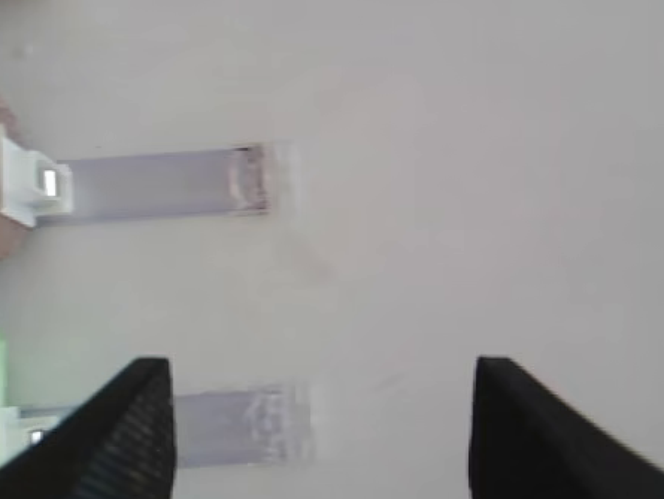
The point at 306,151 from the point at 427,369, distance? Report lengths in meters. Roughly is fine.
0.13 meters
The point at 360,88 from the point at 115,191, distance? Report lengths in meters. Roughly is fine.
0.14 meters
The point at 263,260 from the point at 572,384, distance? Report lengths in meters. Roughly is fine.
0.17 meters
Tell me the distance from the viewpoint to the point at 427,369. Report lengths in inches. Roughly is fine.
14 inches
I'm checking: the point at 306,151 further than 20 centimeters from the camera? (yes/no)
yes
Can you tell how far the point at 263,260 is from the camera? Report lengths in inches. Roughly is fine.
15 inches
